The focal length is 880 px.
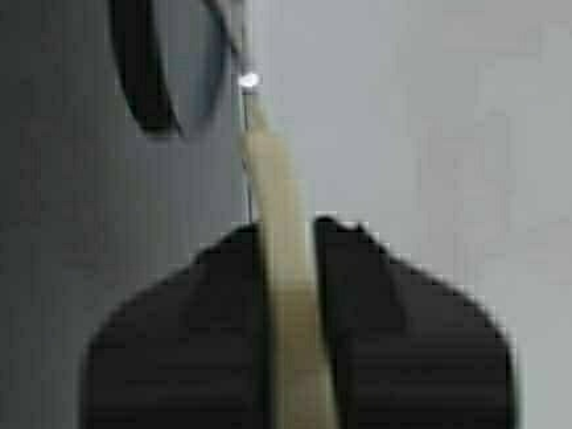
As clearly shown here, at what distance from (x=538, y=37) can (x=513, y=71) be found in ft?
0.127

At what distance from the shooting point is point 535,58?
803 mm

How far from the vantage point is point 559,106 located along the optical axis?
2.698 feet

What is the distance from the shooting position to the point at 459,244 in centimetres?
89.2

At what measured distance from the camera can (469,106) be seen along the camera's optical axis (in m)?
0.836

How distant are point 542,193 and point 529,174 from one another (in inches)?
0.93

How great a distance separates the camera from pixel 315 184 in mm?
892

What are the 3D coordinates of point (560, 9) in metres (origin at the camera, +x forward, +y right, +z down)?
(0.777, 0.244, -0.183)

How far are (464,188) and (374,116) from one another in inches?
4.51

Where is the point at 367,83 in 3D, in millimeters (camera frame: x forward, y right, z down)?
(838, 78, -125)

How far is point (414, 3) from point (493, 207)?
220 millimetres

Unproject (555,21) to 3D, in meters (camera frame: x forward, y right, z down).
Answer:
(0.783, 0.242, -0.173)

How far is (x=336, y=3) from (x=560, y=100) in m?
0.230

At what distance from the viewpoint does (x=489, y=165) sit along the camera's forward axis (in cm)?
85.5

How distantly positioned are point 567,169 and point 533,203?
47 millimetres

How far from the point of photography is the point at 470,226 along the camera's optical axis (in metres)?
0.882

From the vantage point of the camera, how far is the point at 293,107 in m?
0.860

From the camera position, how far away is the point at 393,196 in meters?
0.882
